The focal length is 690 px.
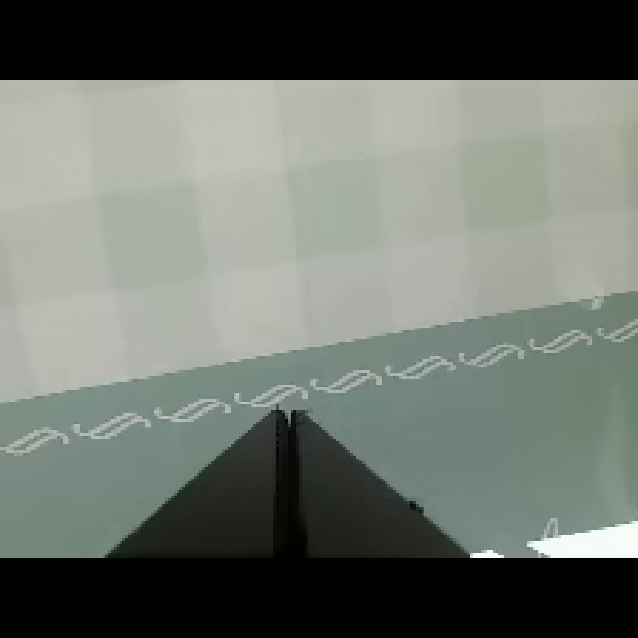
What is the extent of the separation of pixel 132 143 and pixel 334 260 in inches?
3.78

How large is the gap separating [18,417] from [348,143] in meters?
0.180

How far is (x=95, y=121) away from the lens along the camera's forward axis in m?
0.270

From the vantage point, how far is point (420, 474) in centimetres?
32.1

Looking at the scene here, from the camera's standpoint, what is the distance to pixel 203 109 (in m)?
0.276

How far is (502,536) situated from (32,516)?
0.218m

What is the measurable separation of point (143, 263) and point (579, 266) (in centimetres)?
19.7

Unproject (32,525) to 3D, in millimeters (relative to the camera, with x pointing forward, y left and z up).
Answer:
(295, 114, -84)

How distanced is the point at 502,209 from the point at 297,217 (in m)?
0.093

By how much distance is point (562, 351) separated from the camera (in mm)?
322

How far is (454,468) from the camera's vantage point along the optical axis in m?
0.323

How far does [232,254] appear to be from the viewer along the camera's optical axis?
28.9cm

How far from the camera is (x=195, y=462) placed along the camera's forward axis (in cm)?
30.2

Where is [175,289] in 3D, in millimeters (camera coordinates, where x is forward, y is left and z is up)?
(287, 51, 17)

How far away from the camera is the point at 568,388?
1.070 feet

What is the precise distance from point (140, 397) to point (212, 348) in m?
0.037

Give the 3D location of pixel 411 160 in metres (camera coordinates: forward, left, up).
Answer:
(0.294, -0.049, 0.073)

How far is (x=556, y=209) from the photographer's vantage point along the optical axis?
12.17 inches
